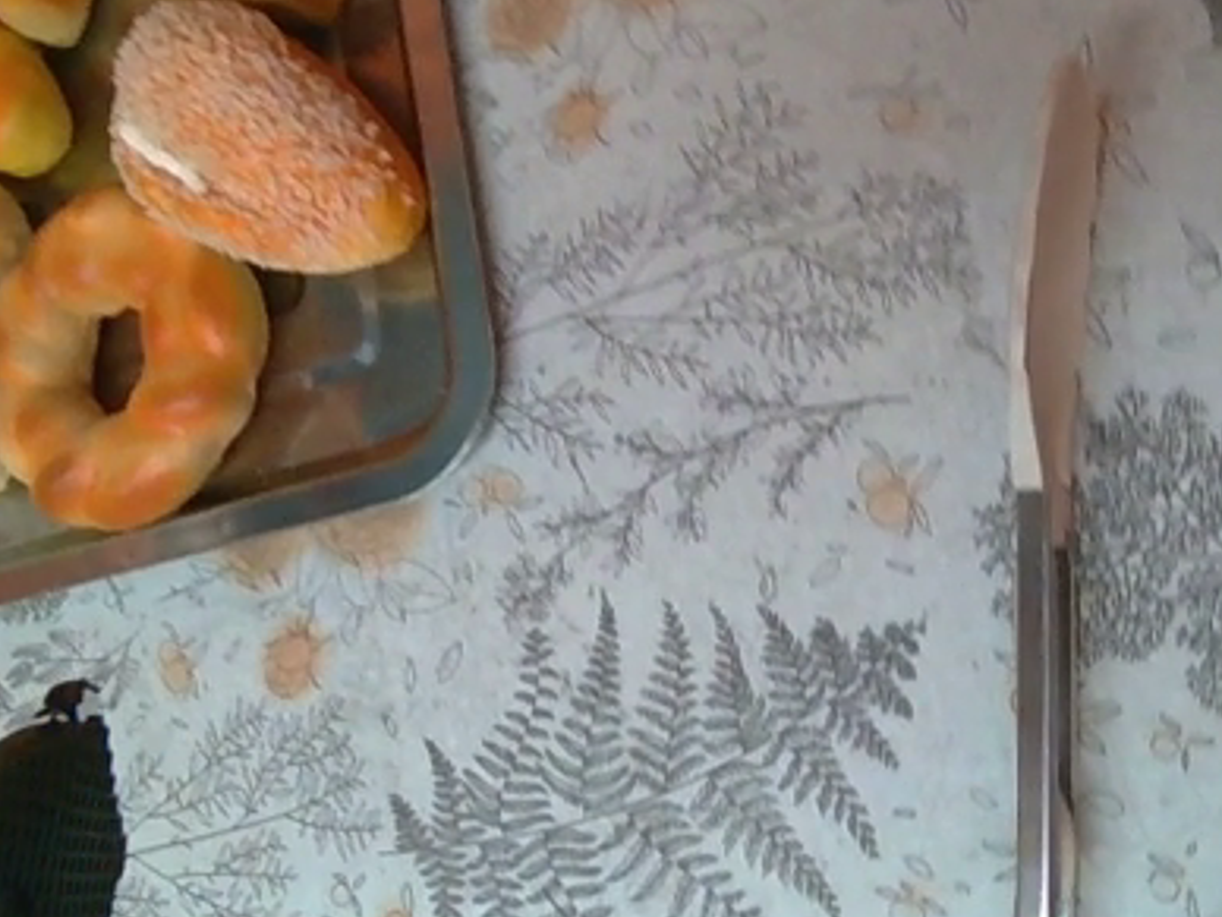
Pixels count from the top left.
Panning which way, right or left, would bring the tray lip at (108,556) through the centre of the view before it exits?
Left.
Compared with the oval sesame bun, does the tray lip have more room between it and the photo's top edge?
Yes.
